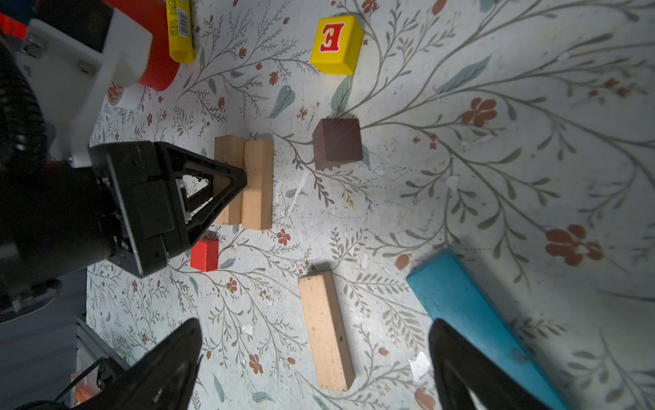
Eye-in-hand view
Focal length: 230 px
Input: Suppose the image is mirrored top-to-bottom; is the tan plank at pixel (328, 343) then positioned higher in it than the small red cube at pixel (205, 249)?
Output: Yes
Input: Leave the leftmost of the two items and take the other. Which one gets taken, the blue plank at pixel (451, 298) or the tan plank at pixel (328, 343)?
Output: The blue plank
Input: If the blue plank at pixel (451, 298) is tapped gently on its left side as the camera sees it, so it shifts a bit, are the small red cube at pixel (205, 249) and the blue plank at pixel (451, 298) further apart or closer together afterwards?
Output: Further apart
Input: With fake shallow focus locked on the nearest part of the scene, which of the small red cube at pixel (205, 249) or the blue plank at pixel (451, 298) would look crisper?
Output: The blue plank
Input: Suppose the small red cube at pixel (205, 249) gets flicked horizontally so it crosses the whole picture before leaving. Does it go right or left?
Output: Right
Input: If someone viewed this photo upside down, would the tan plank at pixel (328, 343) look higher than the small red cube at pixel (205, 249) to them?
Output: Yes
